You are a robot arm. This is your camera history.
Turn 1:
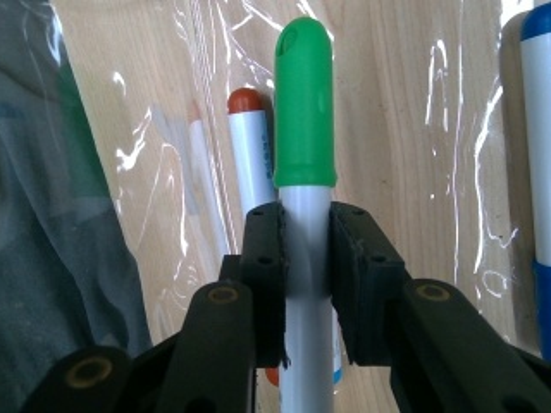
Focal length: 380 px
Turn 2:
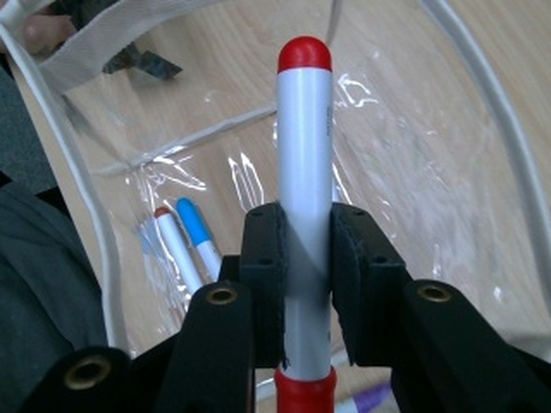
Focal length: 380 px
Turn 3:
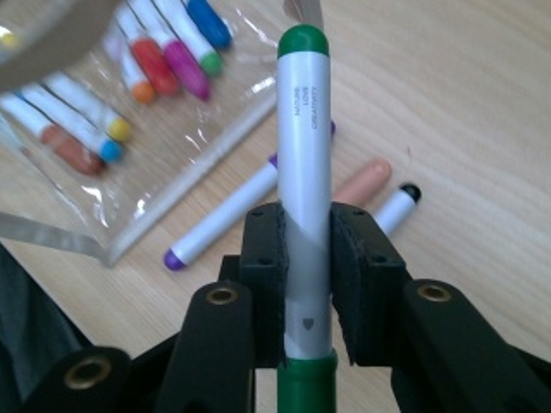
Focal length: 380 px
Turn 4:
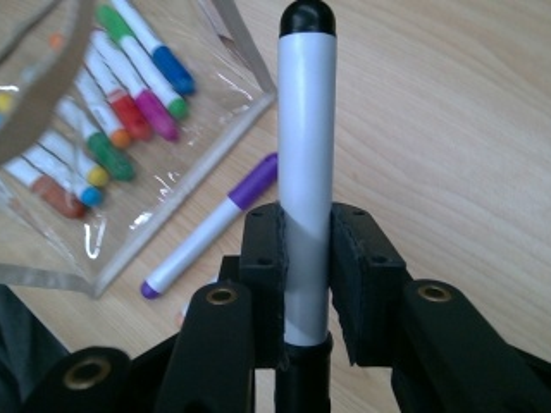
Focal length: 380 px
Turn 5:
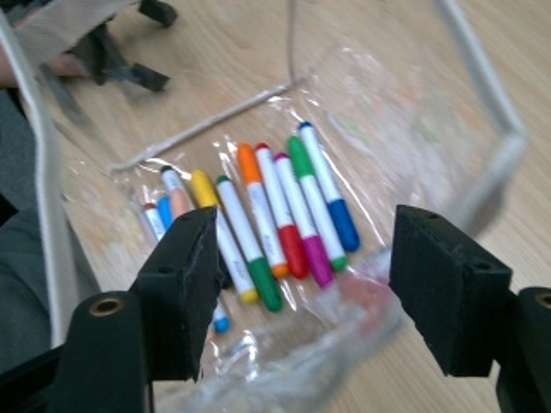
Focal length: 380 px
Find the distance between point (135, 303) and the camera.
About 2.6 inches.
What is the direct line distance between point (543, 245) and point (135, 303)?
About 14.0 inches.
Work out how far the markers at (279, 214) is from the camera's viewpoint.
About 13.0 inches.
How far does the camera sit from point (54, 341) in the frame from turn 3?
About 10.4 inches.
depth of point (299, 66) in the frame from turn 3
About 4.2 inches.
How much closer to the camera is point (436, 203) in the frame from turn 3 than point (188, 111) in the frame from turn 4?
2.6 inches.
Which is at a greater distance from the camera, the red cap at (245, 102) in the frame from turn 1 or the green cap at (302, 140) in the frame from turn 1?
The red cap.
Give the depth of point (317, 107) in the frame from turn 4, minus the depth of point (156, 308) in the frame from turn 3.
-5.4 inches.
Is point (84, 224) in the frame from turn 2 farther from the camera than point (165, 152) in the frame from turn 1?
Yes.
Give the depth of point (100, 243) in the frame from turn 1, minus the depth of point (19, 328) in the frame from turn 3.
-1.8 inches.
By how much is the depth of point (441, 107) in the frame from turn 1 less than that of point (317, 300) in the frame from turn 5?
6.7 inches.
